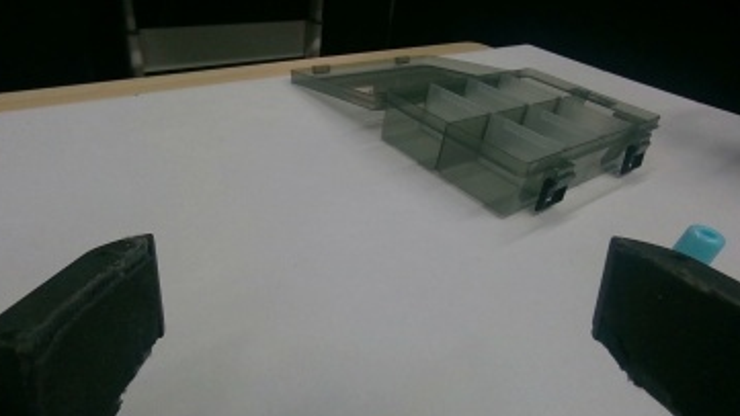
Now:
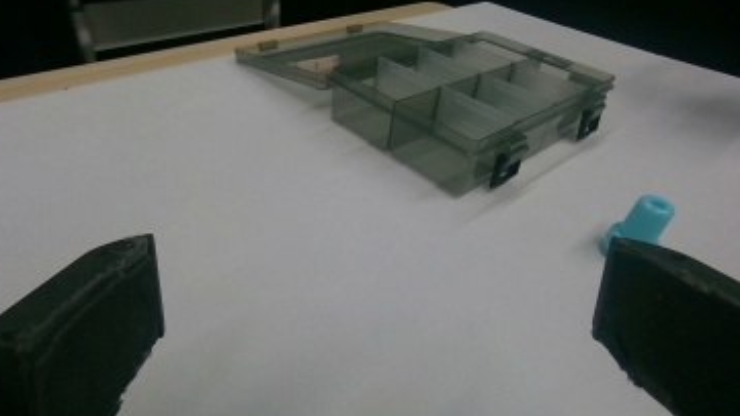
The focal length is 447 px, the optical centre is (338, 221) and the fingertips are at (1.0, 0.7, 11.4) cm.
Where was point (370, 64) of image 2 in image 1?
[420, 90]
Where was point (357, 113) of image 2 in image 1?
[407, 134]
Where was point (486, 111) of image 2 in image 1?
[534, 138]
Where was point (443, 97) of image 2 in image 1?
[492, 123]
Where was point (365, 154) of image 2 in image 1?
[413, 173]
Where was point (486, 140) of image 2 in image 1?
[536, 163]
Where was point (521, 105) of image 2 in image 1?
[568, 135]
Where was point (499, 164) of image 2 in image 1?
[546, 189]
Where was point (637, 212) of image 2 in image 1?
[687, 239]
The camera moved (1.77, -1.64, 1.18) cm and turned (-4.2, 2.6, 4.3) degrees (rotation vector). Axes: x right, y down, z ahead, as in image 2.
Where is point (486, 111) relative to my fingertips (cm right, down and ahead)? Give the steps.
Match in image 1: (534, 138)
Lens distortion: small
With the camera's turn undone = (534, 138) rotated by (4.2, -2.6, -4.3) degrees = (506, 92)
Parallax in x = 506 - 486 = 20 px
Pixels from centre = 506 - 338 = 168 px
Depth = (focal length * move right - pixels from centre * move ahead) / parallax = (447 * 1.77 - 168 * 1.18) / 20 = (791.19 - 198.24) / 20 = 592.95 / 20 = 29.6 cm
Right of the camera = (x - centre x) * depth / focal length = (486 - 338) * 29.6 / 447 = 9.8 cm
Down from the camera = (y - centre y) * depth / focal length = (111 - 221) * 29.6 / 447 = -7.3 cm
Offset = (right, down, depth) - fingertips = (9.8, -7.3, 29.6) - (1.0, 0.7, 11.4) = (8.8, -8.0, 18.2) cm
Is that point where the fingertips would close? no
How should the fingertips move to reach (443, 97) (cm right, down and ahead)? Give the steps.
Match in image 1: (492, 123)
Lens distortion: small
With the camera's turn undone = (492, 123) rotated by (4.2, -2.6, -4.3) degrees = (463, 79)
Parallax in x = 463 - 443 = 20 px
Pixels from centre = 463 - 338 = 125 px
Depth = (focal length * move right - pixels from centre * move ahead) / parallax = (447 * 1.77 - 125 * 1.18) / 20 = (791.19 - 147.5) / 20 = 643.69 / 20 = 32.2 cm
Right of the camera = (x - centre x) * depth / focal length = (443 - 338) * 32.2 / 447 = 7.6 cm
Down from the camera = (y - centre y) * depth / focal length = (97 - 221) * 32.2 / 447 = -8.9 cm
Offset = (right, down, depth) - fingertips = (7.6, -8.9, 32.2) - (1.0, 0.7, 11.4) = (6.6, -9.6, 20.8) cm
Is that point where the fingertips would close? no
